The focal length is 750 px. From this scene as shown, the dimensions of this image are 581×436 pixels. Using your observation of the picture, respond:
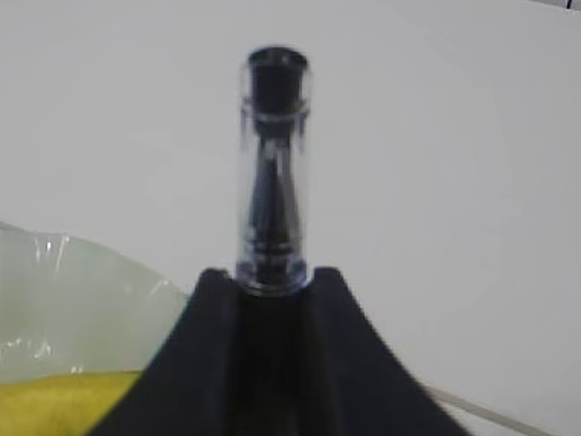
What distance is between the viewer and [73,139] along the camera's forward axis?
0.59 meters

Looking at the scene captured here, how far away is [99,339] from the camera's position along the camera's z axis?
1.368ft

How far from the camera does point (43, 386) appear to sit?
364 mm

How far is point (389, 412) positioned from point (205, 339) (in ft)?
0.08

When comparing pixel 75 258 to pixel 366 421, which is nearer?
pixel 366 421

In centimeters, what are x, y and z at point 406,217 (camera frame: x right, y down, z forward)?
(8.3, -0.1, 54.3)

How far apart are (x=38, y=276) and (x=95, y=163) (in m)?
0.16

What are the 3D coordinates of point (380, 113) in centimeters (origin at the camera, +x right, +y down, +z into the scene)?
(7.8, -9.1, 64.5)

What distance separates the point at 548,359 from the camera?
454 millimetres

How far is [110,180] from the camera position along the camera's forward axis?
1.817 ft

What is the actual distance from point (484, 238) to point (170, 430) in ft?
1.56

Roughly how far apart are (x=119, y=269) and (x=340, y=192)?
0.653 ft

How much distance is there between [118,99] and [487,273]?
33.8 cm

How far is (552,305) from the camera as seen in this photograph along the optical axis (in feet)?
1.59

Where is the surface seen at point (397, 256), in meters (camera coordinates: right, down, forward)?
(0.072, 0.026, 0.511)

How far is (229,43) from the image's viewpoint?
2.391ft

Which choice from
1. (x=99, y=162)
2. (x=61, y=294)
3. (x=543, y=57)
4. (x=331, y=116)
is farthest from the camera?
(x=543, y=57)

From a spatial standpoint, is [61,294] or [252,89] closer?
[252,89]

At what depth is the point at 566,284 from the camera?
50.0cm

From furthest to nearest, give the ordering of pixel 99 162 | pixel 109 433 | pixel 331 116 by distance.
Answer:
pixel 331 116 > pixel 99 162 > pixel 109 433

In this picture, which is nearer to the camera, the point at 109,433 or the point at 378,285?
the point at 109,433

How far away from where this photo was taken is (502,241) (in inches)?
20.84

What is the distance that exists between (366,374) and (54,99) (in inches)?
23.42
